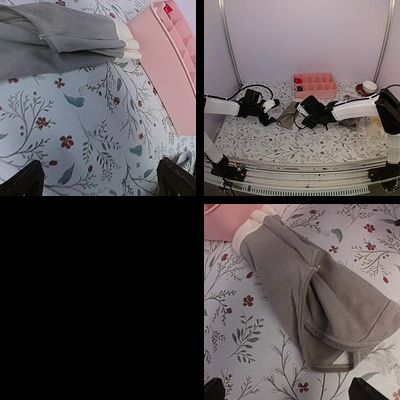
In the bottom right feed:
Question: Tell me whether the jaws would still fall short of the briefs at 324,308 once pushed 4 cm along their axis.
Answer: Yes.

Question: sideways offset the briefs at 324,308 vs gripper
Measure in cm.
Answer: 3.5 to the right

